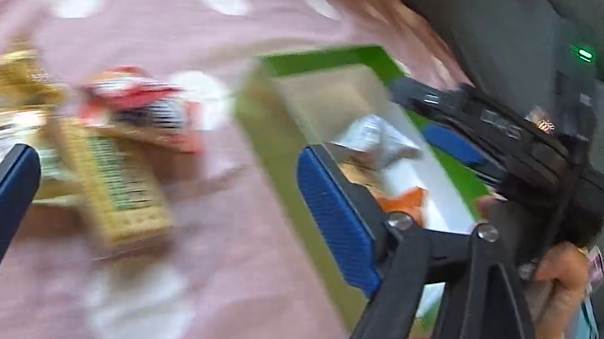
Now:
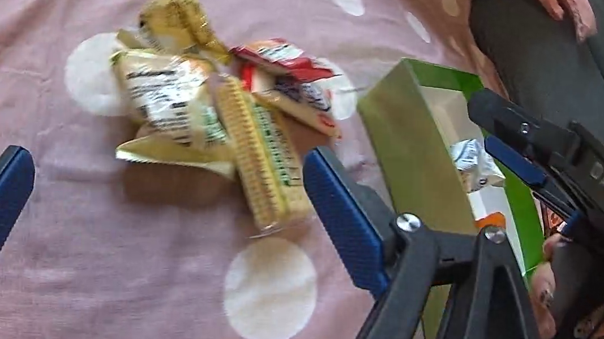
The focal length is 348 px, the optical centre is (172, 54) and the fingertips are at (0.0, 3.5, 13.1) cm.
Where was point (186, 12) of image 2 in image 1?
[13, 71]
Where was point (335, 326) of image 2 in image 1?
[215, 334]
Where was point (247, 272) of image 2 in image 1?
[109, 289]
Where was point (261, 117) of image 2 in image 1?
[104, 148]
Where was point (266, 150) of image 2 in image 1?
[104, 180]
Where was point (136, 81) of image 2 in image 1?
out of view
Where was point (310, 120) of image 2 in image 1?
[156, 141]
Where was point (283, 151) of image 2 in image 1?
[129, 177]
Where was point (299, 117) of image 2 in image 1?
[146, 140]
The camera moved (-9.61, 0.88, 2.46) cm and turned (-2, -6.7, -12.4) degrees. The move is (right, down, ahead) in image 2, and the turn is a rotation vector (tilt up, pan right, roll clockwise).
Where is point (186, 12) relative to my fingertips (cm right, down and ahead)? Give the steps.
Same point in image 1: (13, 71)
Lens distortion: too large to triangulate
Depth ≈ 22.7 cm
Right of the camera = (x − centre x) × depth / focal length = (186 − 172) × 22.7 / 348 = 0.9 cm
Down from the camera = (y − centre y) × depth / focal length = (12 − 54) × 22.7 / 348 = -2.7 cm
Offset = (right, down, depth) − fingertips = (0.9, -2.7, 22.7) − (0.0, 3.5, 13.1) = (0.9, -6.2, 9.6) cm
If I closed now, would that point be between the fingertips? no
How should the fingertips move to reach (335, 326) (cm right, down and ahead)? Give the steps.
Same point in image 1: (215, 334)
Lens distortion: too large to triangulate
Depth ≈ 15.6 cm
Right of the camera ≈ 10.7 cm
Down from the camera ≈ 17.8 cm
Offset = (right, down, depth) − fingertips = (10.7, 17.8, 15.6) − (0.0, 3.5, 13.1) = (10.7, 14.3, 2.5) cm
If I closed now, would that point be between the fingertips? no
